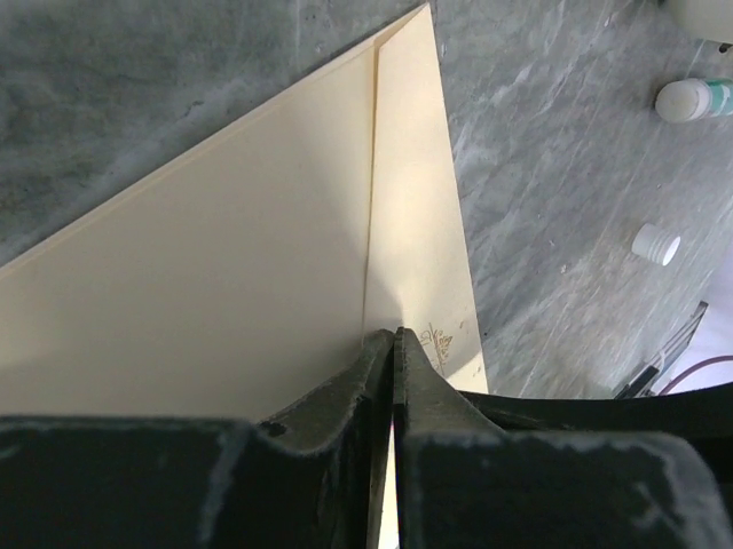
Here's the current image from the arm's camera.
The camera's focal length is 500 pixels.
**Question:** Relative to where the hand is now, is the white cap near x=656, y=243 left or right?
**Answer:** right

**Question:** Please say if the small white bottle near x=693, y=97 is on the left or right of the tool.
**Answer:** right

**Question:** How far does the hand need to go straight ahead to be even with the small white bottle near x=693, y=97 in centimeters? Digits only.
**Answer:** 11

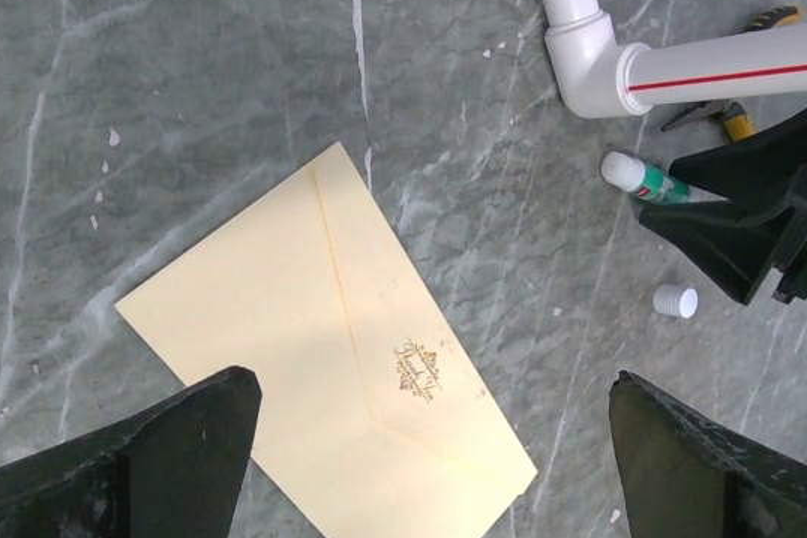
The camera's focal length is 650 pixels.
**Question:** Relative to where the hand is now, is the pipe elbow near x=588, y=57 left or right?
**Answer:** right

**Question:** Please say if the small white bottle near x=638, y=177 is on the left or right of the tool.
**Answer:** right

**Question:** How far does the hand need to go straight ahead to be even with the pipe elbow near x=588, y=57 in centimeters? Digits only.
**Answer:** 21

